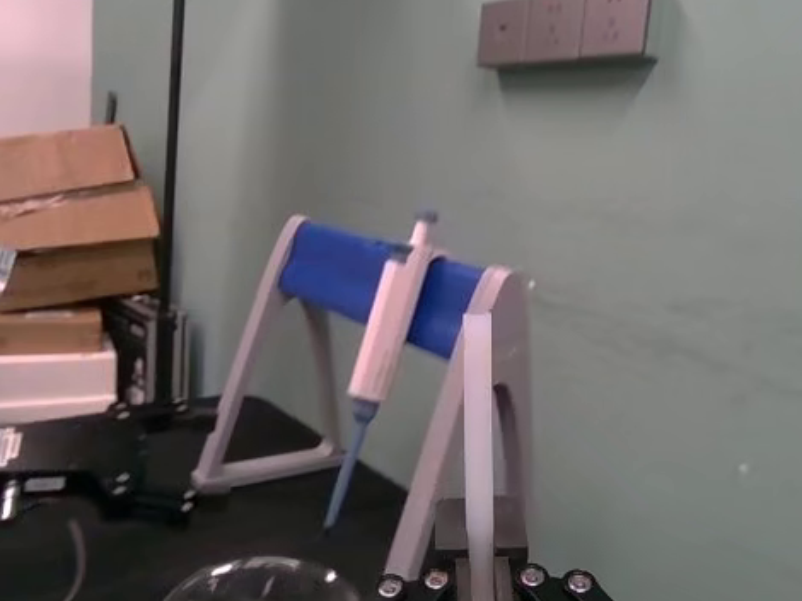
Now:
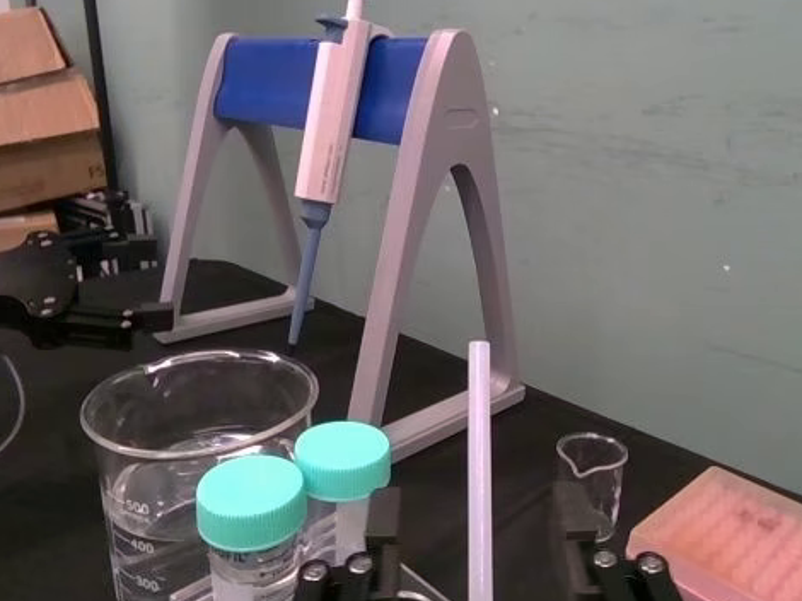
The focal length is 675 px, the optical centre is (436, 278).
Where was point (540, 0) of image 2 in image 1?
[579, 193]
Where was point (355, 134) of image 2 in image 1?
[409, 340]
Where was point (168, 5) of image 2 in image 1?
[236, 138]
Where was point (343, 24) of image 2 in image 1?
[409, 248]
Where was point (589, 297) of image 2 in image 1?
[608, 473]
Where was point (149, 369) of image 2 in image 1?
[212, 572]
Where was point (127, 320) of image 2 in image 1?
[188, 502]
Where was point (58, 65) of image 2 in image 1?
[128, 177]
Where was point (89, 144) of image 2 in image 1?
[143, 250]
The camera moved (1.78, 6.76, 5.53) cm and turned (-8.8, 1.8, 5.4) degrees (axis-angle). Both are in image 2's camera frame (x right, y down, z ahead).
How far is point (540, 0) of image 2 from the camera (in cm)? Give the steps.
Match in image 1: (579, 193)
Lens distortion: small
Corrected for the turn = (579, 193) rotated by (8.8, -1.8, -5.4) degrees = (548, 73)
Disparity in y = 73 − 0 = 73 px
Pixels from centre = 73 − 278 = -205 px
Depth = (focal length × move down − pixels from centre × move ahead) / disparity = (675 × 6.76 − (-205) × 5.53) / 73 = (4563 − (-1133.65)) / 73 = 5696.65 / 73 = 78.0 cm
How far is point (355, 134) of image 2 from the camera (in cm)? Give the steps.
Match in image 1: (409, 340)
Lens distortion: small
Corrected for the turn = (409, 340) rotated by (8.8, -1.8, -5.4) degrees = (389, 240)
Disparity in y = 240 − 134 = 106 px
Pixels from centre = 240 − 278 = -38 px
Depth = (focal length × move down − pixels from centre × move ahead) / disparity = (675 × 6.76 − (-38) × 5.53) / 106 = (4563 − (-210.14)) / 106 = 4773.14 / 106 = 45.0 cm
